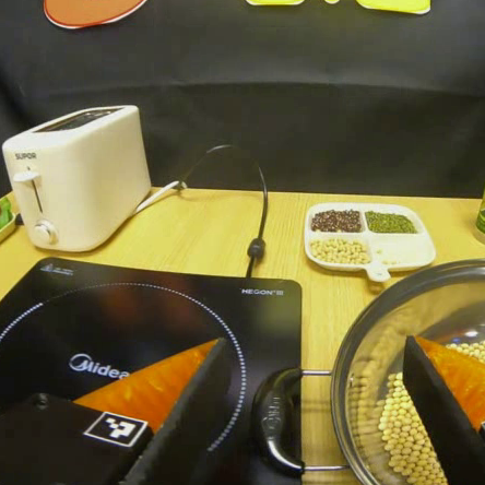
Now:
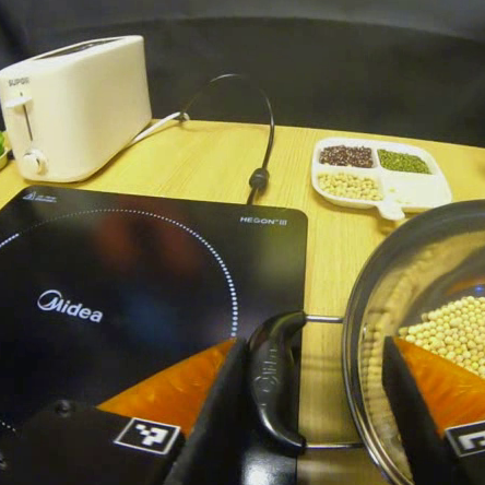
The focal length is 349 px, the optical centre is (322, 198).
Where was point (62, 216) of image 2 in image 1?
[80, 289]
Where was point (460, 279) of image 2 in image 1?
[441, 330]
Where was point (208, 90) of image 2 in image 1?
[204, 160]
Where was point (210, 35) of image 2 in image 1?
[201, 101]
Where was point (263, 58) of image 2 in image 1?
[253, 122]
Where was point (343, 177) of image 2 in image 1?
[333, 243]
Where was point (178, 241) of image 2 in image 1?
[186, 310]
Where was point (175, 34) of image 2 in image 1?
[168, 99]
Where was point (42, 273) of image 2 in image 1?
[60, 336]
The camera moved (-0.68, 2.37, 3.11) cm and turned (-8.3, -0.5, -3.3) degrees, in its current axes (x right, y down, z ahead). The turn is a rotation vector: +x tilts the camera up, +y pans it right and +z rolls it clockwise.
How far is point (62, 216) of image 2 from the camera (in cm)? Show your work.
In image 1: (80, 289)
Lens distortion: too large to triangulate
Depth: about 21.3 cm
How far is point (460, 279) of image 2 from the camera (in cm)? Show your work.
In image 1: (441, 330)
Lens distortion: too large to triangulate
Depth: about 20.7 cm
